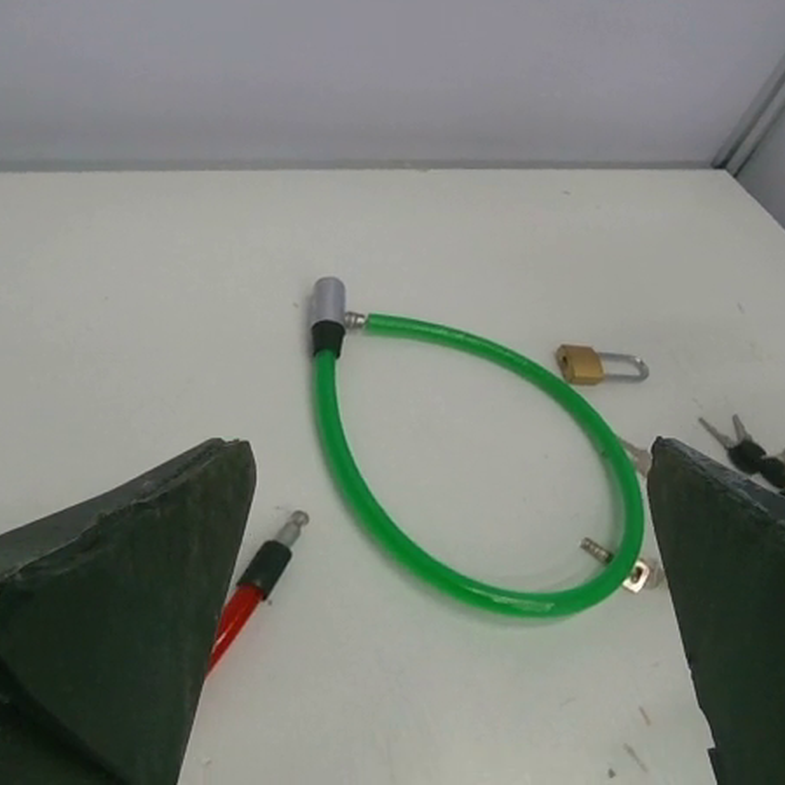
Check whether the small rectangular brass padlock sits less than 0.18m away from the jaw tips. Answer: no
